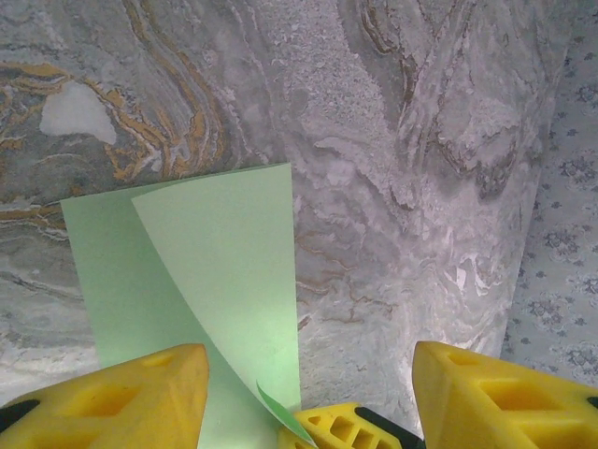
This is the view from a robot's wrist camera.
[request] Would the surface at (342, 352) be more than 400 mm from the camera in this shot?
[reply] Nope
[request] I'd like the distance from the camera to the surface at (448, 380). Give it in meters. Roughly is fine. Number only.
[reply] 0.07
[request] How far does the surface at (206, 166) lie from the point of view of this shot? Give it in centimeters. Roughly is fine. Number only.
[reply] 15
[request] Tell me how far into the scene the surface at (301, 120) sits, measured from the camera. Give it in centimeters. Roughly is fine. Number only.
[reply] 18
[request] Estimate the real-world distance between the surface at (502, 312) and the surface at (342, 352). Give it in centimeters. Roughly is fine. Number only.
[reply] 37
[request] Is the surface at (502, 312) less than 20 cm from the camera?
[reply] Nope
